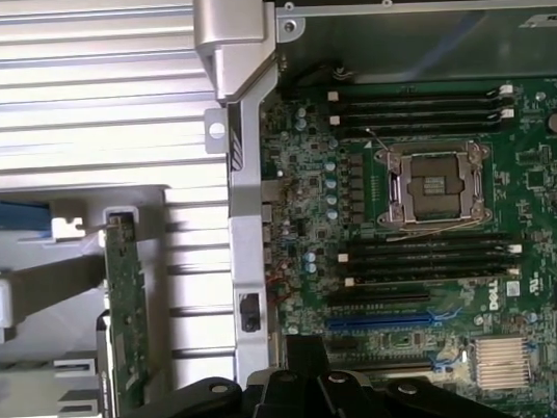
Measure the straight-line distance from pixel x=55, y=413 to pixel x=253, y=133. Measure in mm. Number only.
332
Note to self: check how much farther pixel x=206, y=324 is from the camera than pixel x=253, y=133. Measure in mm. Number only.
153
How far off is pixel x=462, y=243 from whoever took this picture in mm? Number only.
356
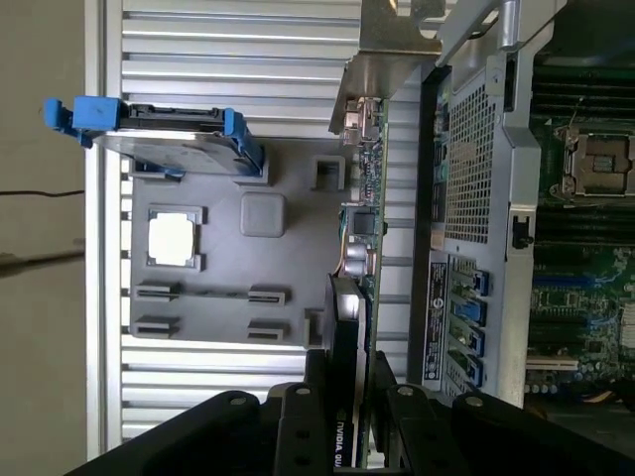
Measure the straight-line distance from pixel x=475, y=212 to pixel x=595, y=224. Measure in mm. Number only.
189
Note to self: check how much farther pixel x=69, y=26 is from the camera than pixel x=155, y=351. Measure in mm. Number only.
805
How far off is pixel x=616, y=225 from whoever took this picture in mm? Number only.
378
